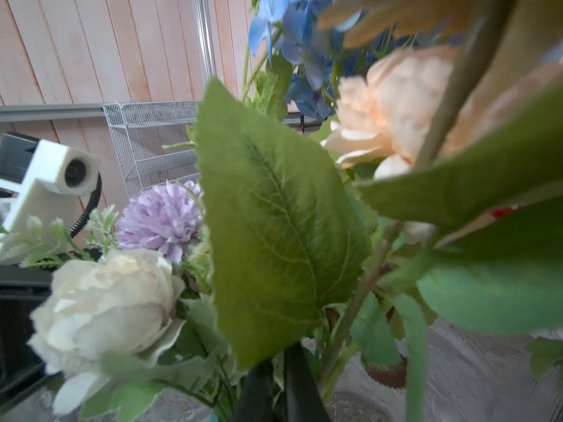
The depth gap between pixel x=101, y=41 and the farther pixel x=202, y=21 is 16 cm.
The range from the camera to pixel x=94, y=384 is 9 cm.
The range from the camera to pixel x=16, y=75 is 48 cm.
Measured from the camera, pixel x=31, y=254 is 15 cm away.
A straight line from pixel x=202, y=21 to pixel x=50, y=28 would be 40 cm long.
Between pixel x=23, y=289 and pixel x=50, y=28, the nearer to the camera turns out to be pixel x=23, y=289.
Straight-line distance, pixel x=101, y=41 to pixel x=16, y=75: 20 cm.
